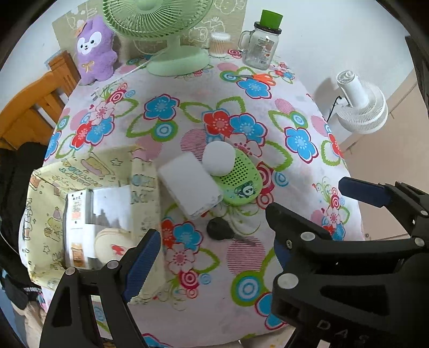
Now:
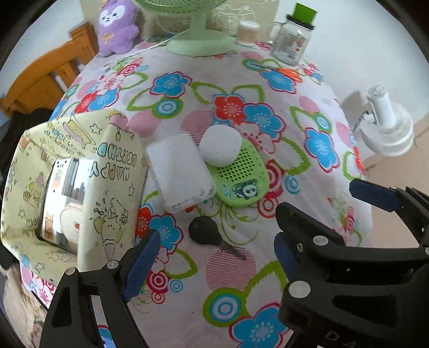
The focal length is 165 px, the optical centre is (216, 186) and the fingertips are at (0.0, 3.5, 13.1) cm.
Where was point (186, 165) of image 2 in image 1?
[196, 180]
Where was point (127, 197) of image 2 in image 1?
[156, 214]
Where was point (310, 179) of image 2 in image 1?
[294, 172]
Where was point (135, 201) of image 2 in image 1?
[159, 216]
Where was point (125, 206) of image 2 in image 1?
[155, 221]
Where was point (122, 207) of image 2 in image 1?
[154, 223]
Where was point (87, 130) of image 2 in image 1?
[108, 163]
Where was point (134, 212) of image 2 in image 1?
[160, 225]
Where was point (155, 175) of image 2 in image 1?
[172, 192]
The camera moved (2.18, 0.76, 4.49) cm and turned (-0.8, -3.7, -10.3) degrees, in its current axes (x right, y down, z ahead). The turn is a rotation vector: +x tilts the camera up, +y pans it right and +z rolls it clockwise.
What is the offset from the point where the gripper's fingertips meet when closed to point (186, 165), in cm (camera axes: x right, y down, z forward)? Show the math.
Same point in image 1: (196, 180)
Lens distortion: small
Without the rotation = (196, 180) rotated by (0.8, 3.7, 10.3) degrees = (208, 175)
Parallax in x = 208 - 186 = 22 px
Pixels from centre = 208 - 216 = -8 px
Depth = (focal length * move right - pixels from centre * move ahead) / parallax = (165 * 2.18 - (-8) * 4.49) / 22 = (359.7 - (-35.92)) / 22 = 395.62 / 22 = 18.0 cm
Right of the camera = (x - centre x) * depth / focal length = (186 - 216) * 18.0 / 165 = -3.3 cm
Down from the camera = (y - centre y) * depth / focal length = (165 - 186) * 18.0 / 165 = -2.3 cm
Offset = (right, down, depth) - fingertips = (-3.3, -2.3, 18.0) - (0.0, 3.5, 13.1) = (-3.3, -5.8, 4.9) cm
Is that point where the fingertips would close? no
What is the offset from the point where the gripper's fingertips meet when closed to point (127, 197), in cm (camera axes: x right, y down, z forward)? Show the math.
Same point in image 1: (156, 214)
Lens distortion: too large to triangulate
Depth by eye ~ 14.1 cm
Right of the camera ~ -8.4 cm
Down from the camera ~ 1.1 cm
Offset = (right, down, depth) - fingertips = (-8.4, 1.1, 14.1) - (0.0, 3.5, 13.1) = (-8.4, -2.4, 1.0) cm
Is that point where the fingertips would close? no
